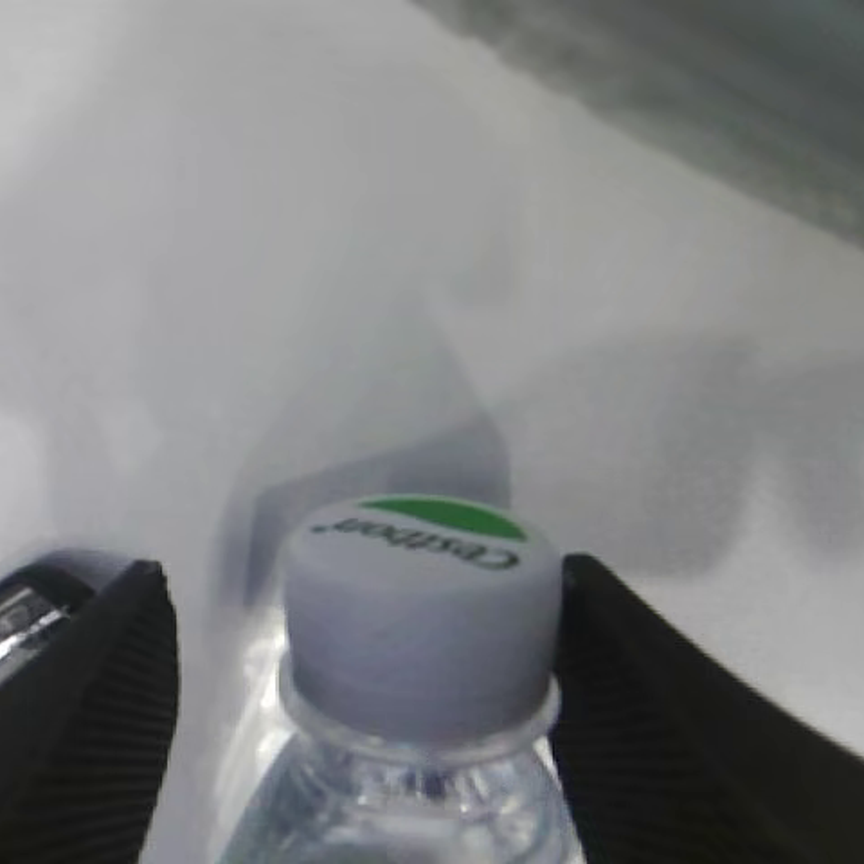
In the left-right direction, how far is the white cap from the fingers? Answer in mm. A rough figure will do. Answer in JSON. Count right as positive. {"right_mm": 7}
